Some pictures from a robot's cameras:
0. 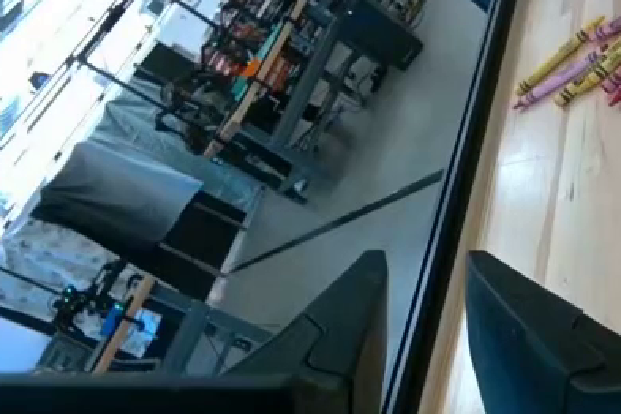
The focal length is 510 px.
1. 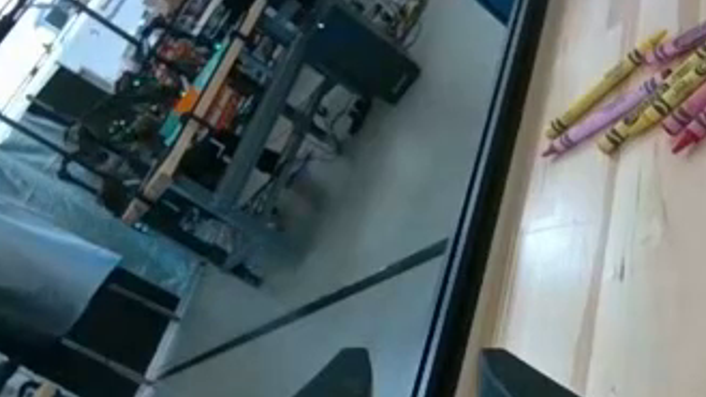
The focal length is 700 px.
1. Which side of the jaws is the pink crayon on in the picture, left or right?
right
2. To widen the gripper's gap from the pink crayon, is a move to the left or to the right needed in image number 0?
left
